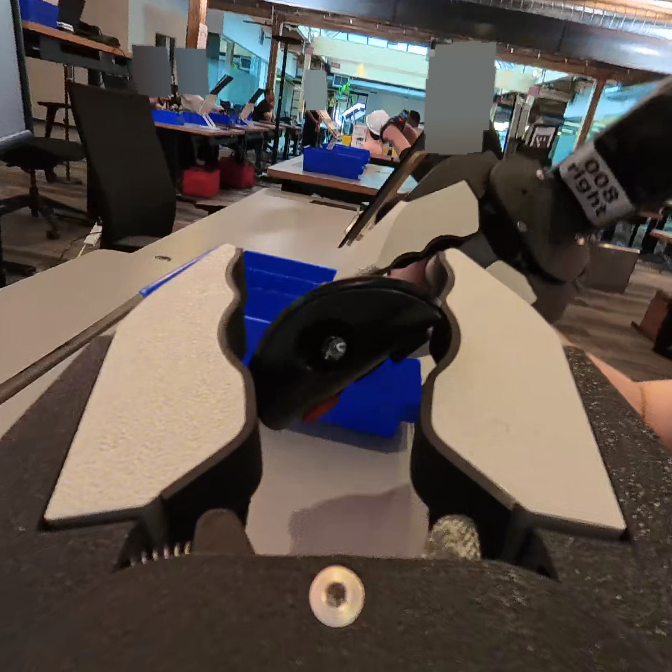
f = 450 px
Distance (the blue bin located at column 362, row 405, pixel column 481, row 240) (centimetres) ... 26.0
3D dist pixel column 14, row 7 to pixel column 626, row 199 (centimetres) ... 111.0
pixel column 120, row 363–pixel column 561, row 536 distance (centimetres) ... 7.6
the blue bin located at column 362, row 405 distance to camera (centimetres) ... 46.5
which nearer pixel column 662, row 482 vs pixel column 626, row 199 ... pixel column 662, row 482
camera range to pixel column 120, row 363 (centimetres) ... 8.6
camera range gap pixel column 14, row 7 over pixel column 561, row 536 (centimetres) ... 73.3
